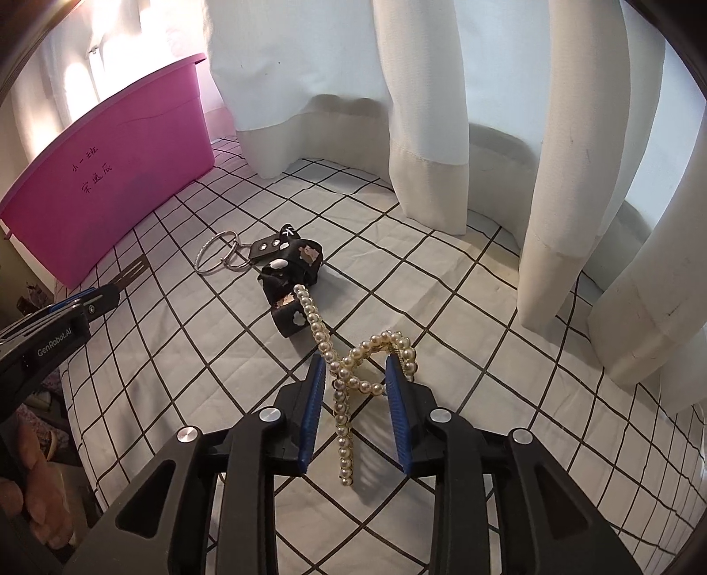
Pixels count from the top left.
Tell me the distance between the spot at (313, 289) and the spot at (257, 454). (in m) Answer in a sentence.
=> The distance from the spot at (313, 289) to the spot at (257, 454) is 0.146 meters.
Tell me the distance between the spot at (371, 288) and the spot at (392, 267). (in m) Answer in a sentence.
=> The distance from the spot at (371, 288) to the spot at (392, 267) is 0.024 meters.
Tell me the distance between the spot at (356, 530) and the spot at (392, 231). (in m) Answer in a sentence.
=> The distance from the spot at (356, 530) to the spot at (392, 231) is 0.221 meters.
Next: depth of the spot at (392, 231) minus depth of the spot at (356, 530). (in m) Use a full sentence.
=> The depth of the spot at (392, 231) minus the depth of the spot at (356, 530) comes out to 0.120 meters.
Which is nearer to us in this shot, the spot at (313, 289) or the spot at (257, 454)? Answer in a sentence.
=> Measured from the camera, the closer of the spot at (313, 289) and the spot at (257, 454) is the spot at (257, 454).
